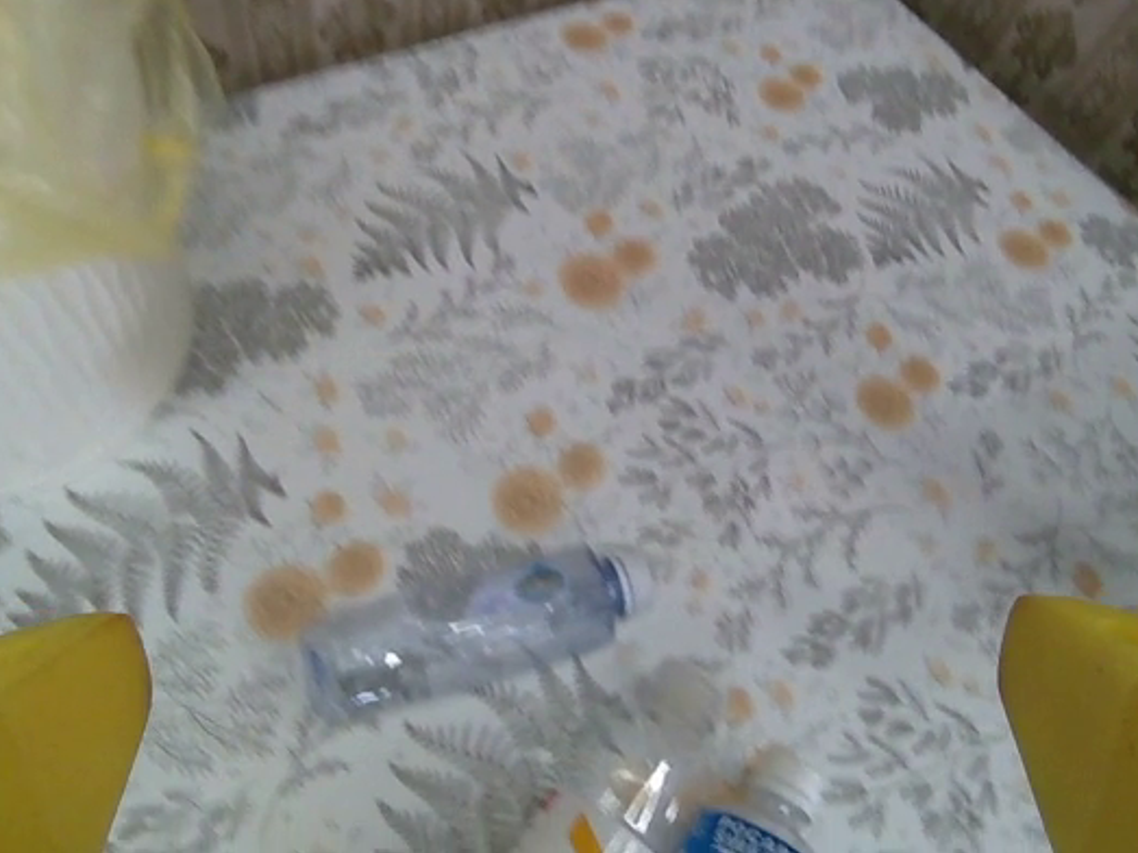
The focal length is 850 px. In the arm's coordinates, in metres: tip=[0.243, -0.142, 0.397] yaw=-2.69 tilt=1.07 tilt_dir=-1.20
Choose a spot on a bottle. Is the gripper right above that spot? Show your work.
Bottle: at (377, 656)
Spot straight below the gripper: below the image
Gap right in the image ≈ -0.045 m
Gap up in the image ≈ 0.093 m
Image right, in the arm's axes = (cos(yaw), sin(yaw)) = (cos(-2.69), sin(-2.69)) = (-0.900, -0.436)
Image up, in the arm's axes = (-sin(yaw), cos(yaw)) = (0.436, -0.900)
Move = gap right × image right + gap up × image up = -0.045 × (-0.900, -0.436) + 0.093 × (0.436, -0.900) = (0.081, -0.064) m
Target = tip + move = (0.243, -0.142) + (0.081, -0.064) = (0.324, -0.206) m
Distance to move = √(0.081² + (-0.064)²) = 0.103 m
Lined up (within 0.02 m)? 0.103 ≥ 0.02, so no
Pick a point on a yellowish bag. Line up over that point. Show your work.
Yellowish bag: at (25, 112)
Spot straight below the gripper: below the image
Gap right in the image ≈ -0.165 m
Gap up in the image ≈ 0.202 m
Image right, in the arm's axes = (cos(yaw), sin(yaw)) = (cos(-2.69), sin(-2.69)) = (-0.900, -0.436)
Image up, in the arm's axes = (-sin(yaw), cos(yaw)) = (0.436, -0.900)
Move = gap right × image right + gap up × image up = -0.165 × (-0.900, -0.436) + 0.202 × (0.436, -0.900) = (0.237, -0.110) m
Target = tip + move = (0.243, -0.142) + (0.237, -0.110) = (0.480, -0.252) m
Distance to move = √(0.237² + (-0.110)²) = 0.261 m
Already lined up (within 0.02 m)? 0.261 ≥ 0.02, so no
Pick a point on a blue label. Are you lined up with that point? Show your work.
Blue label: at (725, 825)
Spot straight below the gripper: below the image
Gap right in the image ≈ 0.121 m
Gap up in the image ≈ 0.010 m
Image right, in the arm's axes = (cos(yaw), sin(yaw)) = (cos(-2.69), sin(-2.69)) = (-0.900, -0.436)
Image up, in the arm's axes = (-sin(yaw), cos(yaw)) = (0.436, -0.900)
Move = gap right × image right + gap up × image up = 0.121 × (-0.900, -0.436) + 0.010 × (0.436, -0.900) = (-0.105, -0.062) m
Target = tip + move = (0.243, -0.142) + (-0.105, -0.062) = (0.138, -0.204) m
Distance to move = √((-0.105)² + (-0.062)²) = 0.122 m
Lined up (within 0.02 m)? 0.122 ≥ 0.02, so no
